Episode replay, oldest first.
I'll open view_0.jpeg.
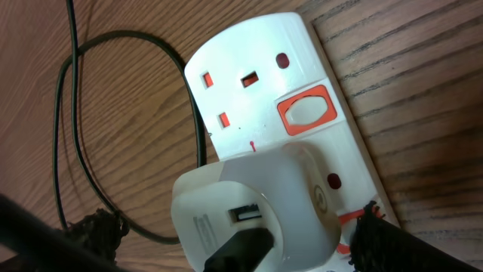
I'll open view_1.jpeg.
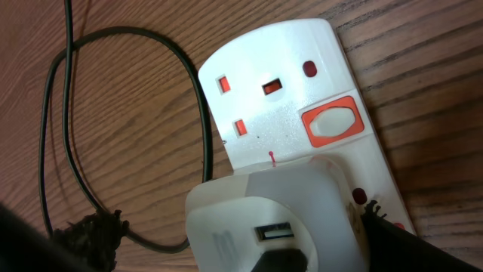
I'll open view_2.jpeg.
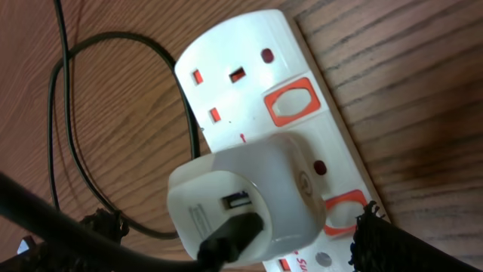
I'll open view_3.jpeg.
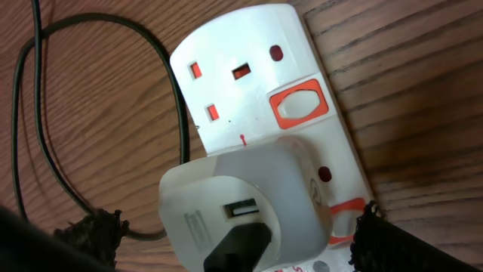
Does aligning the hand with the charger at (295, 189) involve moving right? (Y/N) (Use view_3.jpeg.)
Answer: Y
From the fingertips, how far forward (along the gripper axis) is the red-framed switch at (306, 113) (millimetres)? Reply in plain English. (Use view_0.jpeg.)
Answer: Only counting the approach direction, the red-framed switch at (306, 113) is forward of the fingertip plane by 26 mm.
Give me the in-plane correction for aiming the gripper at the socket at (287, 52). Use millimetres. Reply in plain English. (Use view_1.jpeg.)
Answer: In the plane normal to the approach direction, the tool must move to align with the socket at (287, 52) by 20 mm to the right and 60 mm up.
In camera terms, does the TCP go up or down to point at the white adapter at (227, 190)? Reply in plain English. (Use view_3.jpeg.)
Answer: To point straight at the white adapter at (227, 190), the robot's hand shifts in its camera picture up.
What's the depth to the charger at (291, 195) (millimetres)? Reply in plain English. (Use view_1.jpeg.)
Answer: The camera is separated from the charger at (291, 195) by 77 mm.
